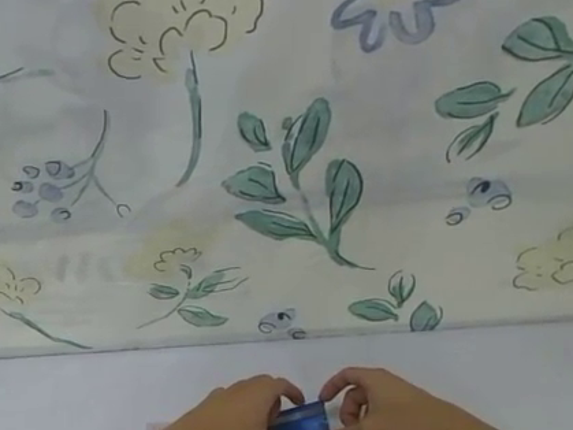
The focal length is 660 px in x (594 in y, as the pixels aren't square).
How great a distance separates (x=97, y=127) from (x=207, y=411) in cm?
29.3

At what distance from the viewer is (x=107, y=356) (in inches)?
29.14

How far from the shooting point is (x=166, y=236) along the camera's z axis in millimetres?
649

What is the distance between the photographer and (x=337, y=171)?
0.65 m

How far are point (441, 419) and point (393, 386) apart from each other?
5.2cm

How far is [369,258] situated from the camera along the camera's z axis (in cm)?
70.9

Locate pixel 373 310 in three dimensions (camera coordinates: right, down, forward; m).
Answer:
(0.093, 0.116, 0.750)

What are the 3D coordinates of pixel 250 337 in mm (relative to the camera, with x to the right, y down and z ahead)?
(-39, 155, 764)

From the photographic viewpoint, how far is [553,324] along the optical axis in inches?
30.29

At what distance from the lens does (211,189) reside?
62.6 cm

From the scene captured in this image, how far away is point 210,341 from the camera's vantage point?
2.472 ft

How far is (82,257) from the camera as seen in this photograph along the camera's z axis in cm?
66.6

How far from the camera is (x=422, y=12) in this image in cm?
57.5

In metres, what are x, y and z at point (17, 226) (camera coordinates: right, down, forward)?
(-0.264, 0.009, 0.625)
